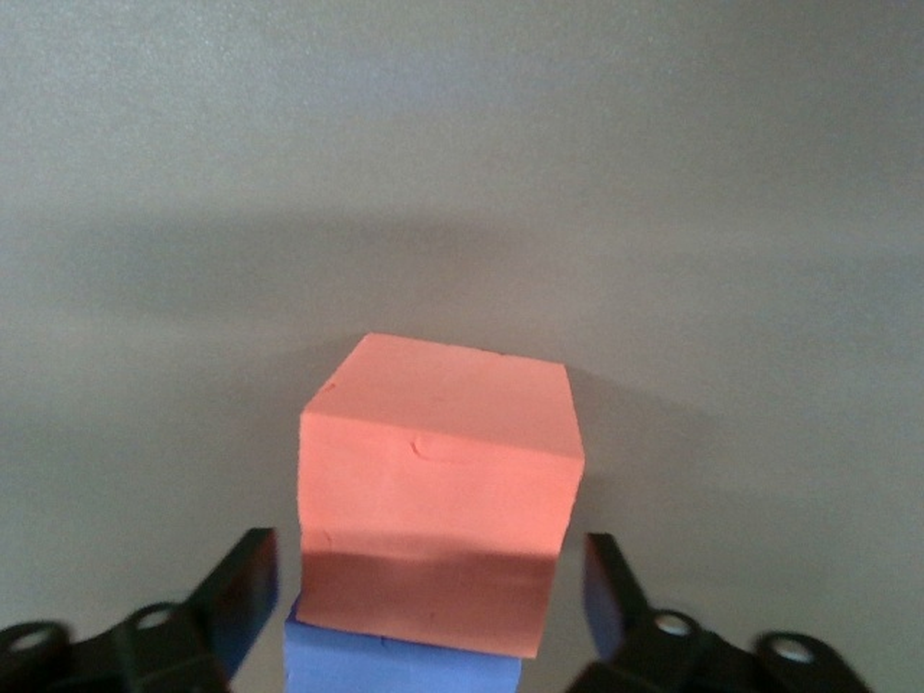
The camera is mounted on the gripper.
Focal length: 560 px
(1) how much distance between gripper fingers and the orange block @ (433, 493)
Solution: That's about 5.4 cm.
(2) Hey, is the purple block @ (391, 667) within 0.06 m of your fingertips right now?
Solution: yes
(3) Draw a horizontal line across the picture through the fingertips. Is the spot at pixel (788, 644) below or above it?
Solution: In the picture, the spot at pixel (788, 644) is below the fingertips.
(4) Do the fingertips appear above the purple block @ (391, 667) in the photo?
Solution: Yes.
